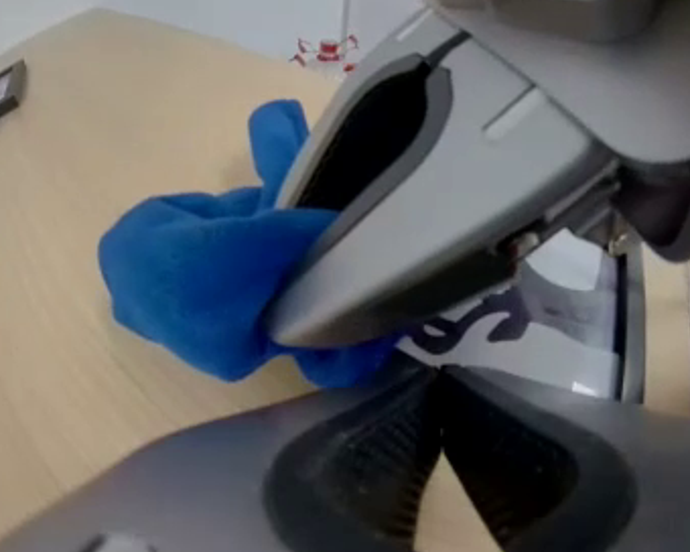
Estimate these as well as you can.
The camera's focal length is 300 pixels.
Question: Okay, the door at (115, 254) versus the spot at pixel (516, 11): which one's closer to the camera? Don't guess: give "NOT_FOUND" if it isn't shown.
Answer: NOT_FOUND

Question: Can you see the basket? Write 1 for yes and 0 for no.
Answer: 0

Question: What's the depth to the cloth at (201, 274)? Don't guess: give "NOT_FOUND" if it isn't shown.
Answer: About 11 centimetres.

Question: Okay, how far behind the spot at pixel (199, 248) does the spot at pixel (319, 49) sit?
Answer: About 76 centimetres.

